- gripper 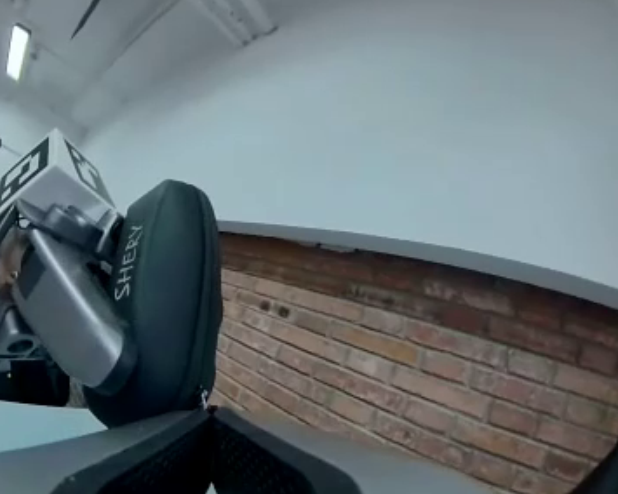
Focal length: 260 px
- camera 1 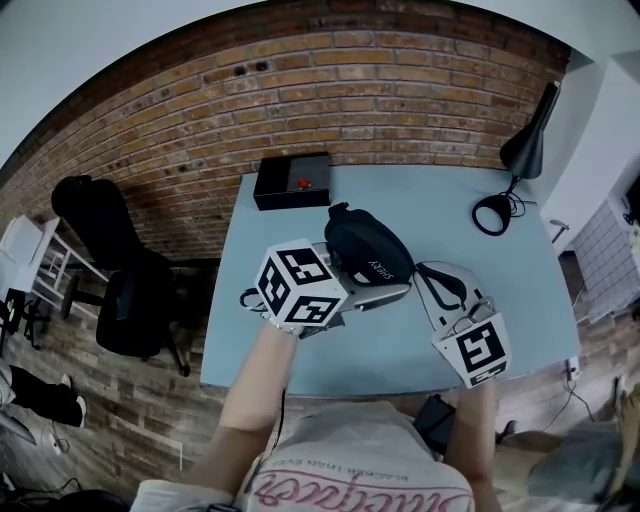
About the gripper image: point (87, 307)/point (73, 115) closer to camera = point (87, 307)
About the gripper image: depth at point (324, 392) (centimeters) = 64.7
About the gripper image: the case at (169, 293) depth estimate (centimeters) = 9.5
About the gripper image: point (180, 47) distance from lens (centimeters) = 205.7
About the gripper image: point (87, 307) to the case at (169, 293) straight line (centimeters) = 3.4
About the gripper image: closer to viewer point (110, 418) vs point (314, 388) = point (110, 418)
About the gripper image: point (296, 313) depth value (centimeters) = 78.2
